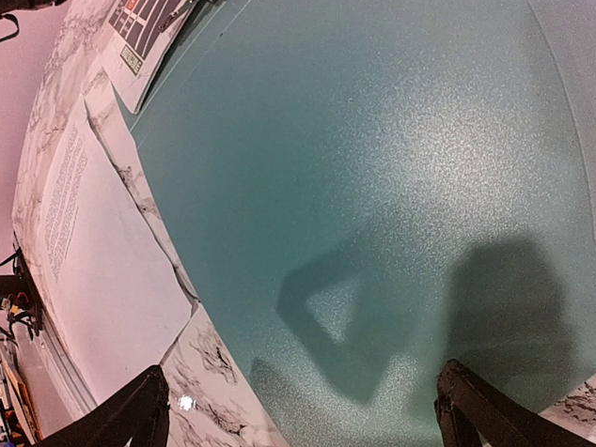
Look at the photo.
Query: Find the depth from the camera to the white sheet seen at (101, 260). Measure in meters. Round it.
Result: 0.22 meters
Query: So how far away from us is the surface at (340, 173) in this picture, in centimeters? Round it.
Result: 12 centimeters
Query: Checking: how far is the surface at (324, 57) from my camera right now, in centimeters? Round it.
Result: 12 centimeters
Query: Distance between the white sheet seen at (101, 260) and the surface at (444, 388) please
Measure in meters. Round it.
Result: 0.24 meters
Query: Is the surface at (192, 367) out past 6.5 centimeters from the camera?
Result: Yes
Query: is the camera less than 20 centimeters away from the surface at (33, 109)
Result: No
